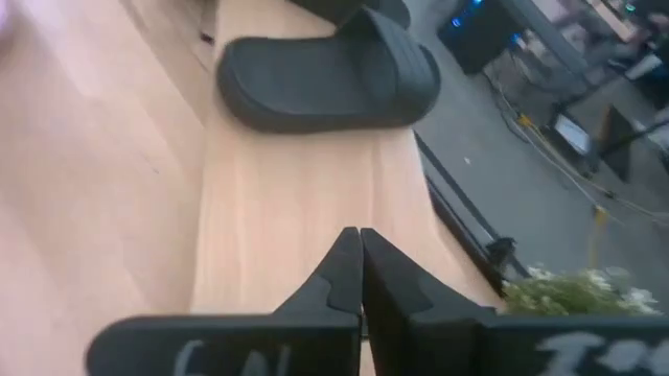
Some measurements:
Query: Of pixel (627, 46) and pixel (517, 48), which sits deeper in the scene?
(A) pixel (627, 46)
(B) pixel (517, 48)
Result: (B) pixel (517, 48)
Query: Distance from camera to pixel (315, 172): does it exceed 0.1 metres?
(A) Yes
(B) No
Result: (A) Yes
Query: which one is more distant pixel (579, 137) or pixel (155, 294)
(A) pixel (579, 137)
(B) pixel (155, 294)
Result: (A) pixel (579, 137)
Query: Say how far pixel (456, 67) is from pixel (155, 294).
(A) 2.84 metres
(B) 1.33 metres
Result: (A) 2.84 metres
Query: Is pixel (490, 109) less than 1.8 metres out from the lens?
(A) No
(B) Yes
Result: (A) No
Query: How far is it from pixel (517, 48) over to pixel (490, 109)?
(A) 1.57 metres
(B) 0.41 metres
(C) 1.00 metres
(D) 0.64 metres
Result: (D) 0.64 metres
